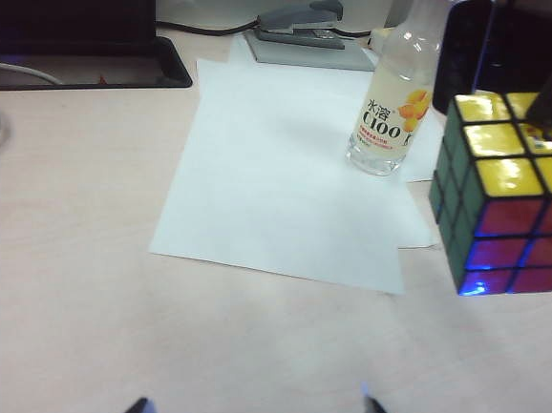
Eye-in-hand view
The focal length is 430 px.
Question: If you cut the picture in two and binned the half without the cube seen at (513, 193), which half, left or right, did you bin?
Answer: left

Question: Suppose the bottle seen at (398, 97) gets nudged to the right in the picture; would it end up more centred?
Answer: no

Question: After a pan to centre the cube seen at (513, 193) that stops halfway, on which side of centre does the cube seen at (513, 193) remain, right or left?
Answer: right

